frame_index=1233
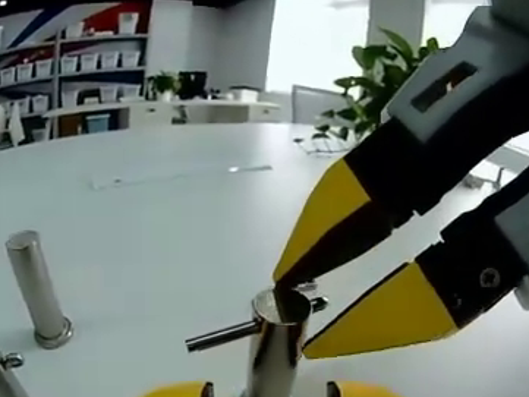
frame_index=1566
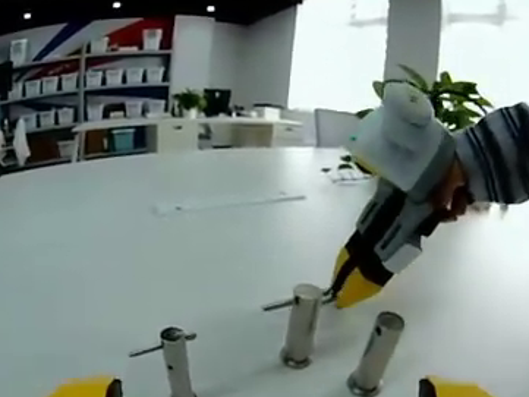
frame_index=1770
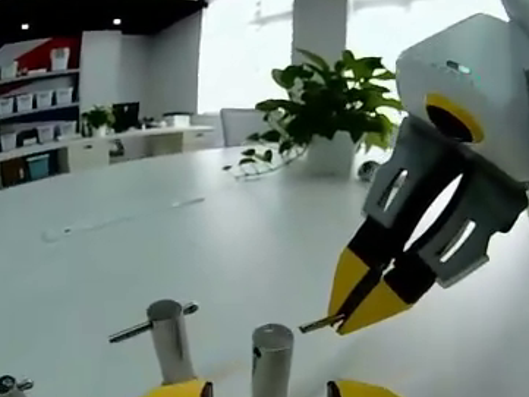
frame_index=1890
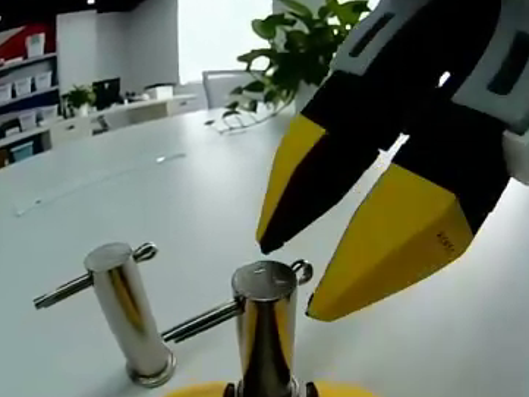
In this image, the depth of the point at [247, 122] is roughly eight hundred twenty-three millimetres.
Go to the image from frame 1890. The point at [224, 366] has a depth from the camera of one hundred twenty-eight millimetres.
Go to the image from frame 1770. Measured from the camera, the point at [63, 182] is seven hundred sixty-two millimetres away.
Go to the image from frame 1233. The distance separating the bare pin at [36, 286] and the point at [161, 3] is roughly five thousand six hundred forty-five millimetres.
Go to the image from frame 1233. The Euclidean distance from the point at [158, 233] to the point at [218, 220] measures sixty-four millimetres.
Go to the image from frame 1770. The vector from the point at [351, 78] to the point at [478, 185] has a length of seven hundred fifty-eight millimetres.
